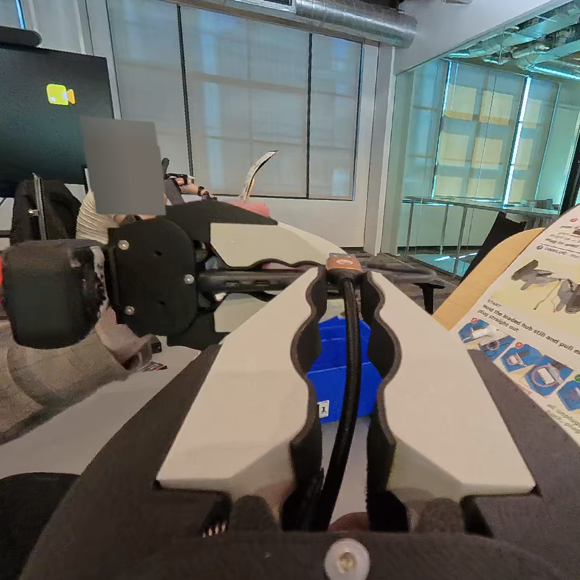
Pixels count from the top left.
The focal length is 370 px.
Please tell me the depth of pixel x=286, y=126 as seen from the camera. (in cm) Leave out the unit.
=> 514.9
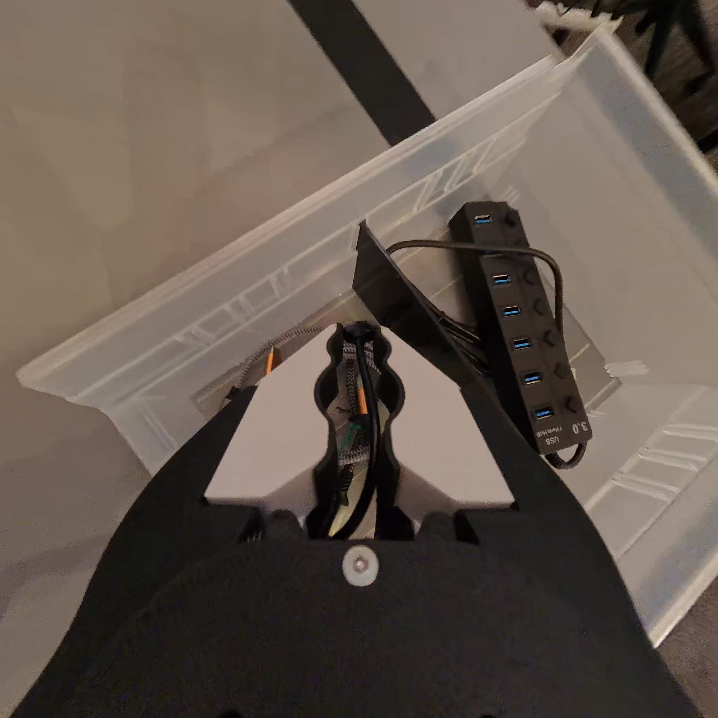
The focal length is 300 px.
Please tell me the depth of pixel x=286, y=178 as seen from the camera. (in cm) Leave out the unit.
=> 22.0
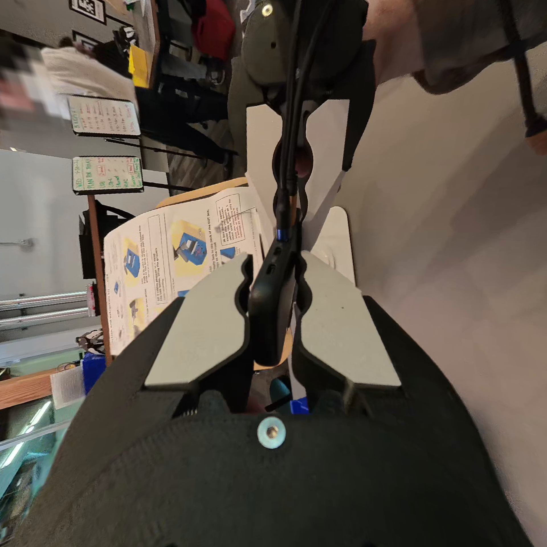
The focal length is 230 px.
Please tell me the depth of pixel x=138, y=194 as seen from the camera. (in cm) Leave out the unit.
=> 411.7
